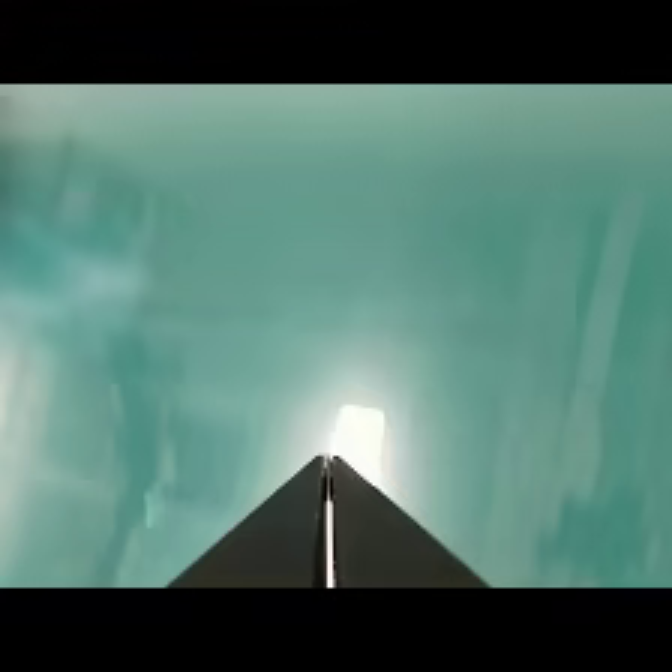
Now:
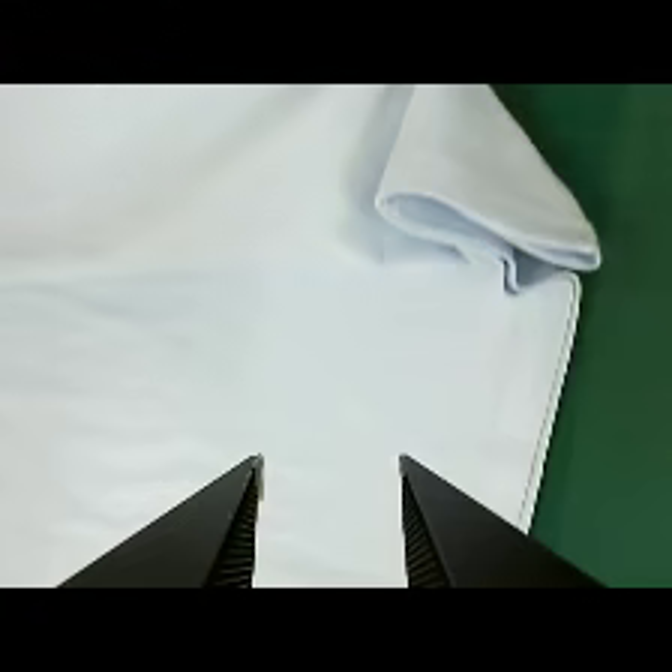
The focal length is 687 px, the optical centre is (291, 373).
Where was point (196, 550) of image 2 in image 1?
on the gripper
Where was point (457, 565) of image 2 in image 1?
on the gripper
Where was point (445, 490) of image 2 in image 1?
on the gripper
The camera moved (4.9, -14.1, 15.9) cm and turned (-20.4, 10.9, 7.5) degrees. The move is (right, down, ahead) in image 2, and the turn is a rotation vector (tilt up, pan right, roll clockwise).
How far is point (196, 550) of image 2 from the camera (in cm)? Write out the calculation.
Match in image 1: it moves with the camera, so can't triangulate
Estimated depth ≈ 11.6 cm
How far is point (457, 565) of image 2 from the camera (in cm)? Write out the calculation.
Match in image 1: it moves with the camera, so can't triangulate
Estimated depth ≈ 13.0 cm
